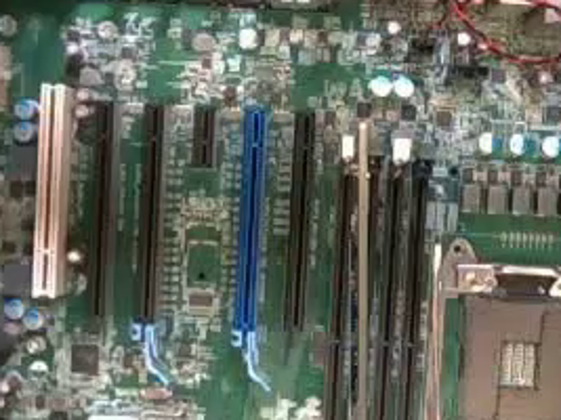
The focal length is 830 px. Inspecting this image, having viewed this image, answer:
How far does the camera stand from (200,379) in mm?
344

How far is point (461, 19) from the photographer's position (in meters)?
0.335

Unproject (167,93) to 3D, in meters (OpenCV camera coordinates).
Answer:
(-0.047, -0.048, 0.344)

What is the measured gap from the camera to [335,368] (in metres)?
0.342

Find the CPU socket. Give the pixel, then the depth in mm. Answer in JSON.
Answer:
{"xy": [522, 355], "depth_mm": 344}

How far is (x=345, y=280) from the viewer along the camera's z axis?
0.343 metres

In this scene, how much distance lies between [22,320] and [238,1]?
0.157 metres

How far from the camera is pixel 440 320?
1.123 ft

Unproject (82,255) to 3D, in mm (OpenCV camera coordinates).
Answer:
(-80, 18, 335)

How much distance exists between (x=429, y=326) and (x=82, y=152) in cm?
16.0

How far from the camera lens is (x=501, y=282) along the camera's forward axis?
1.125 ft

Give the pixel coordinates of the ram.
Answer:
(360, 271)

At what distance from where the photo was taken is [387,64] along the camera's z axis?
1.127 ft

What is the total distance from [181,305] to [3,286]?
73 millimetres

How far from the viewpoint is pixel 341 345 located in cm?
34.2

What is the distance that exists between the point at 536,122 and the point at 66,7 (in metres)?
0.200
